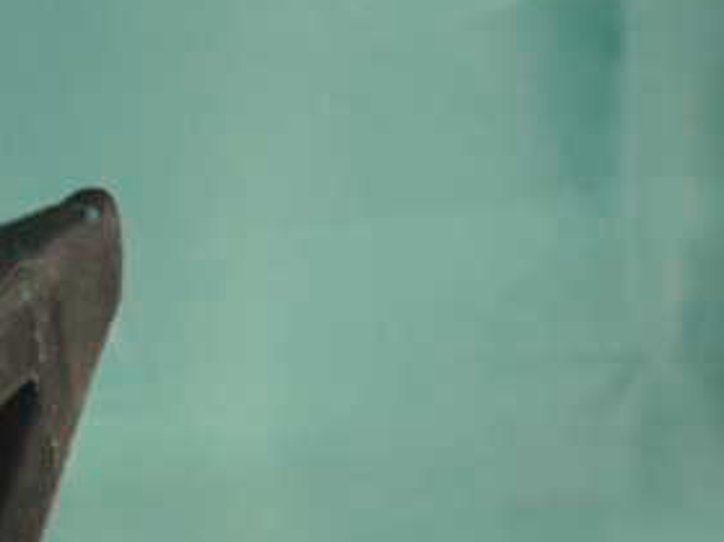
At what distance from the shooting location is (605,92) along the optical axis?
1.338ft

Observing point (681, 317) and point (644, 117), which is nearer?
point (644, 117)

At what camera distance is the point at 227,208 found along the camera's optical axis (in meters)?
0.42

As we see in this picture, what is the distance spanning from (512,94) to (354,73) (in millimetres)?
40

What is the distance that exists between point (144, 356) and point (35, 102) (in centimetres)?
8.0

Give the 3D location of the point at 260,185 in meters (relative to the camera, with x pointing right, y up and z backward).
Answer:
(-0.026, 0.022, -0.421)

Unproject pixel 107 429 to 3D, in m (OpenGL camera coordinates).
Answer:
(-0.070, -0.044, -0.463)

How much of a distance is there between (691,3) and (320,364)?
0.458 feet

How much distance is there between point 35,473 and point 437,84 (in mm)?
272

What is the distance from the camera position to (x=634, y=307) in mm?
442

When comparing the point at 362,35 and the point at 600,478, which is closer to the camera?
the point at 362,35

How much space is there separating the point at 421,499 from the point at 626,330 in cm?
7.9

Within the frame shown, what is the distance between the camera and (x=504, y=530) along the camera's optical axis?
48.3 centimetres

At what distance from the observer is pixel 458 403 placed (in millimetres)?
458

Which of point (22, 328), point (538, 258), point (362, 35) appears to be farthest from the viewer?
point (538, 258)

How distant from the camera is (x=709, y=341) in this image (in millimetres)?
448

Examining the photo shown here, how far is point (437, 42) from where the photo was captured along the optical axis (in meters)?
0.40

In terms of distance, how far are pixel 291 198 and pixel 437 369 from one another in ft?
0.22

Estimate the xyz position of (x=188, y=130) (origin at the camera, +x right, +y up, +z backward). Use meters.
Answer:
(-0.043, 0.035, -0.412)

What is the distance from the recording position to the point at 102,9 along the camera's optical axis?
1.294 feet

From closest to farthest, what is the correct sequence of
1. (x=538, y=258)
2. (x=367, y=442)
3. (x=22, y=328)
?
(x=22, y=328), (x=538, y=258), (x=367, y=442)

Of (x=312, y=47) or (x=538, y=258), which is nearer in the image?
(x=312, y=47)

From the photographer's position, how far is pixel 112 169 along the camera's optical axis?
0.42m
